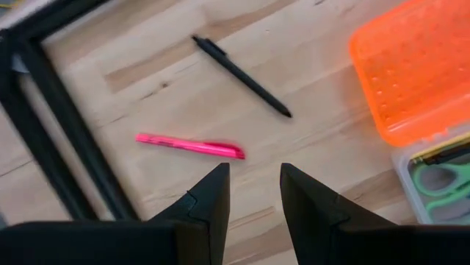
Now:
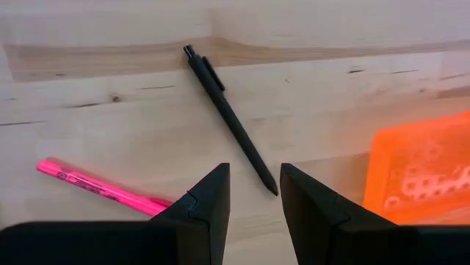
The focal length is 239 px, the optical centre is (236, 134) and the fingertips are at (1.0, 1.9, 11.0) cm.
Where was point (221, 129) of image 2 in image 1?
[235, 82]
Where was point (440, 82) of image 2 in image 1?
out of view
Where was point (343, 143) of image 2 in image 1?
[331, 62]
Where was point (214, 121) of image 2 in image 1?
[228, 78]
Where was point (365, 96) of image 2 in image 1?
[338, 16]
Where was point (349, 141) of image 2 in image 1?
[336, 58]
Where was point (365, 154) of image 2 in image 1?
[352, 65]
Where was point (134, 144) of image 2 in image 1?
[184, 109]
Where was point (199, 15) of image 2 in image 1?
[194, 12]
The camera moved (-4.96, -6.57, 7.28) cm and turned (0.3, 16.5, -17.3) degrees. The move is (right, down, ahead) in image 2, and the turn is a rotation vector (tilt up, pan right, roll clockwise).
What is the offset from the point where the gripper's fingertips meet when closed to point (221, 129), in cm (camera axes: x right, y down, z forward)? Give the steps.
Match in image 1: (235, 82)
Lens distortion: small
Without the rotation = (235, 82) rotated by (-0.3, -16.5, 17.3) degrees = (182, 73)
Disparity in y = 73 - 129 = -56 px
Pixels from centre = 73 - 134 = -61 px
Depth = (focal length × move down - pixels from centre × move ahead) / disparity = (239 × (-6.57) - (-61) × 7.28) / (-56) = (-1570.23 - (-444.08)) / (-56) = -1126.15 / (-56) = 20.1 cm
Right of the camera = (x - centre x) × depth / focal length = (221 - 236) × 20.1 / 239 = -1.3 cm
Down from the camera = (y - centre y) × depth / focal length = (129 - 134) × 20.1 / 239 = -0.4 cm
From the fingertips = (right, down, depth) - fingertips = (-1.3, -0.4, 20.1) - (1.0, 1.9, 11.0) = (-2.3, -2.3, 9.1) cm
If I closed now, would that point be between the fingertips? no
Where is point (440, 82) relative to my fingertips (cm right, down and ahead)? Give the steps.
Match in image 1: out of view, so can't triangulate
Estimated depth ≈ 22.2 cm
Right of the camera ≈ 19.2 cm
Down from the camera ≈ -4.9 cm
From the fingertips = (right, down, depth) - fingertips = (19.2, -4.9, 22.2) - (1.0, 1.9, 11.0) = (18.2, -6.8, 11.2) cm
If I closed now, would that point be between the fingertips? no
